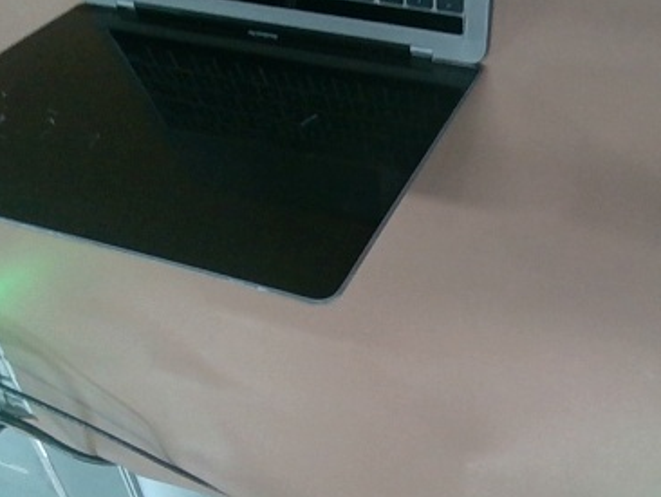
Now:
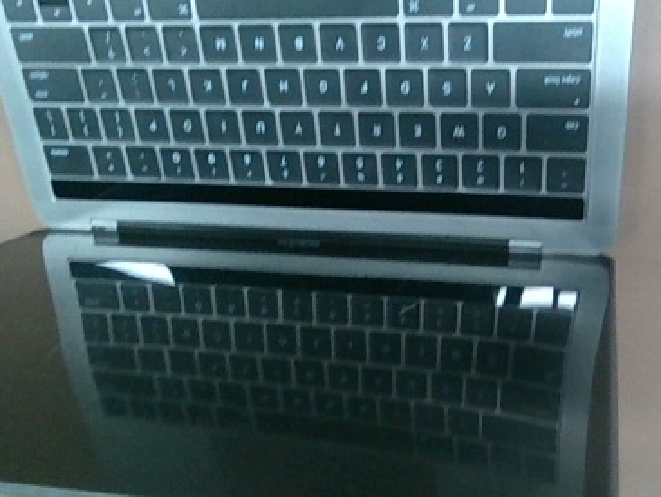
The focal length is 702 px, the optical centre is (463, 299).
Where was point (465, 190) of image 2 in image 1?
[379, 3]
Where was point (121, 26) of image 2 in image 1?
out of view
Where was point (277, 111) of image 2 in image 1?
out of view
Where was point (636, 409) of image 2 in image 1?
[504, 194]
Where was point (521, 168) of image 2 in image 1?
out of view
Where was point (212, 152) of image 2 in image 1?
out of view
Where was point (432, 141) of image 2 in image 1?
out of view
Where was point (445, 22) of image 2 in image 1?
out of view
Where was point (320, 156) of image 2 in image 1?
out of view
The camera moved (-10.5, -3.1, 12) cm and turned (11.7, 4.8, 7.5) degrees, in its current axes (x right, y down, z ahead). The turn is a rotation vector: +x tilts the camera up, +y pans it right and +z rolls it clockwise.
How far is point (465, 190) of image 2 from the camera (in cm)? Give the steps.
Same point in image 1: (379, 3)
Lens distortion: small
Corrected for the turn = (379, 3) rotated by (-11.7, -4.8, -7.5) degrees = (298, 173)
Disparity in x = 298 − 465 = -167 px
Pixels from centre = 298 − 463 = -165 px
Depth = (focal length × move right − pixels from centre × move ahead) ÷ disparity = (702 × (-10.5) − (-165) × 12) ÷ (-167) = (-7371 − (-1980)) ÷ (-167) = -5391 ÷ (-167) = 32.3 cm
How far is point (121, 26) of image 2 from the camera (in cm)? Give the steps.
Same point in image 1: out of view, so can't triangulate
Depth ≈ 31.8 cm
